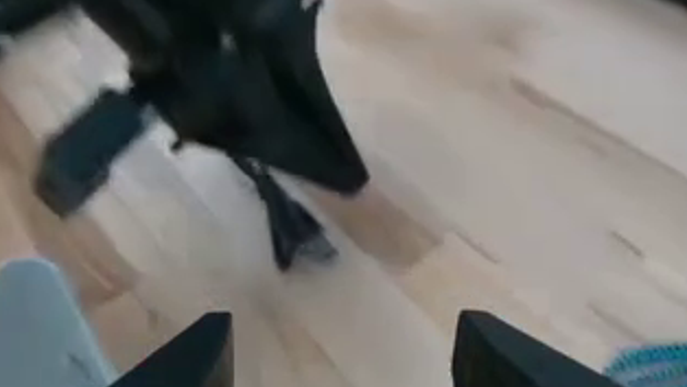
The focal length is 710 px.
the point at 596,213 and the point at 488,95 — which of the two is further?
the point at 488,95

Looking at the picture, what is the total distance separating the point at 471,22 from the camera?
430 mm

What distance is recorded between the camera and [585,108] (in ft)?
1.21

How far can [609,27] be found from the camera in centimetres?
40.5

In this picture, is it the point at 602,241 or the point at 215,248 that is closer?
the point at 602,241

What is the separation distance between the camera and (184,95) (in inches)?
10.29

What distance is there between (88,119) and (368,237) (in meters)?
0.15

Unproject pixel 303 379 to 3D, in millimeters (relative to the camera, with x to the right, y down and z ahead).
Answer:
(-18, 79, 295)

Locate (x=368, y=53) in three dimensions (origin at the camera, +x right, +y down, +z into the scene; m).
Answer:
(0.014, -0.084, 0.432)

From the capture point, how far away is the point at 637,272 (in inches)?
11.89

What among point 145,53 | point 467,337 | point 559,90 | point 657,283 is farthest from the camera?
point 559,90

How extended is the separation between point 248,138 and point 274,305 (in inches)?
3.32

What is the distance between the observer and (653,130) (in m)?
0.35

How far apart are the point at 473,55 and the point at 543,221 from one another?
0.410 ft

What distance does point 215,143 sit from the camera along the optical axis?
287 mm

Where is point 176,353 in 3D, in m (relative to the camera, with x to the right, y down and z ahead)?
(-0.021, 0.020, 0.085)

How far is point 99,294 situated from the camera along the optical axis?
1.134 ft

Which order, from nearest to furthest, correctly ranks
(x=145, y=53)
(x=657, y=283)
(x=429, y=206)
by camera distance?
1. (x=145, y=53)
2. (x=657, y=283)
3. (x=429, y=206)

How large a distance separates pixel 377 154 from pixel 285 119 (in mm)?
101

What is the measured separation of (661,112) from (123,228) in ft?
0.92

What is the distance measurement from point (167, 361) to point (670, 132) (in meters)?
0.32

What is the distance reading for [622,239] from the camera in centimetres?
31.4

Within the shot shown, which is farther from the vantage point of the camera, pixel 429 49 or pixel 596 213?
pixel 429 49
